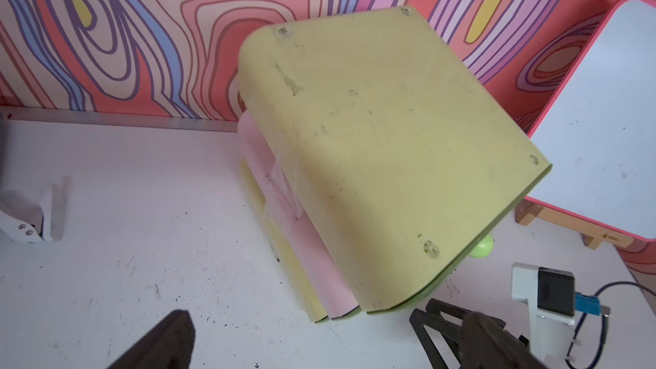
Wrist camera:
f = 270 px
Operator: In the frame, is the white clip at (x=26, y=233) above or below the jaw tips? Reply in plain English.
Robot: In the frame, the white clip at (x=26, y=233) is above the jaw tips.
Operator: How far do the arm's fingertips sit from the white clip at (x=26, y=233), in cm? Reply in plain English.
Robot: Estimated at 35.3 centimetres.
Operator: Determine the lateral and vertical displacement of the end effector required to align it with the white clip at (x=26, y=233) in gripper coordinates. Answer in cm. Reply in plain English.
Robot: Move the gripper 30.7 centimetres to the left and 8.1 centimetres down.
